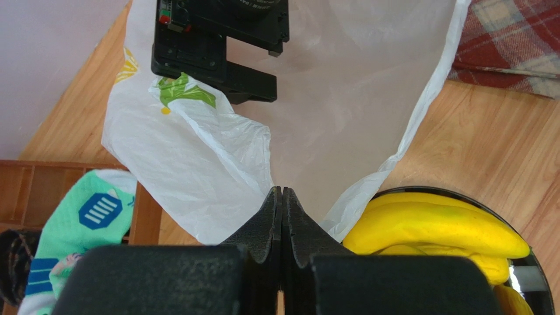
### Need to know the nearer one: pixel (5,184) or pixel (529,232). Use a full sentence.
Weighing pixel (5,184) against pixel (529,232) for camera distance, the nearer is pixel (529,232).

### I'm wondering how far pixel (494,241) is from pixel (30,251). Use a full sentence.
Measured point to point, pixel (30,251) and pixel (494,241) are 485 millimeters apart.

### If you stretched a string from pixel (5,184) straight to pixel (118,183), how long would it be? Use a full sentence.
Measured in 3D, the distance from pixel (5,184) to pixel (118,183) is 206 millimeters.

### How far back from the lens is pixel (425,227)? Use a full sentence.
Along the camera's viewing axis, pixel (425,227) is 239 millimeters out.

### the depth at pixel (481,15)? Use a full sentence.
Pixel (481,15) sits 323 millimeters from the camera.

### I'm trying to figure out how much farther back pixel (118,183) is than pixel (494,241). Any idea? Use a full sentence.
The depth offset of pixel (118,183) relative to pixel (494,241) is 142 millimeters.

